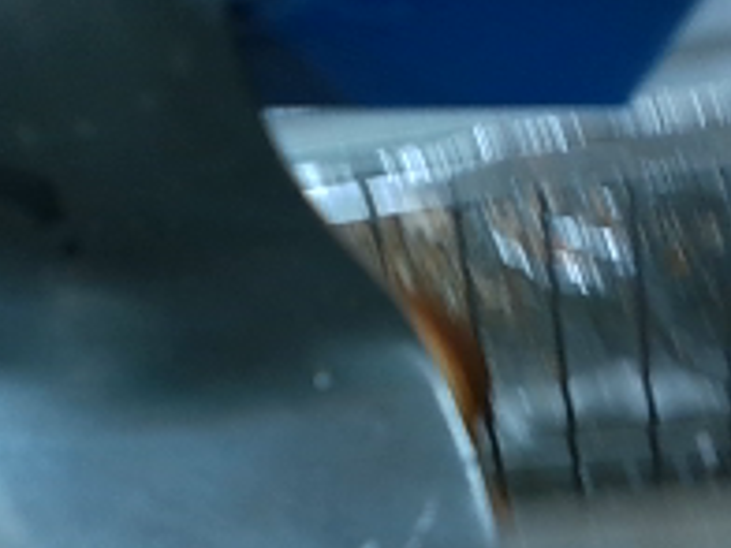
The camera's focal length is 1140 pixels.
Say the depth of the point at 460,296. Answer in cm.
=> 28.6 centimeters
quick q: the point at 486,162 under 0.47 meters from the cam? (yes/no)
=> yes
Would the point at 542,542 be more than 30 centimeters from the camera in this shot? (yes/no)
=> no
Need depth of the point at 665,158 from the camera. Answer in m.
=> 0.266 meters
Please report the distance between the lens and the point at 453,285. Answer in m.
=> 0.285 meters
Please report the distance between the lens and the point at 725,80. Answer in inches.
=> 10.3 inches
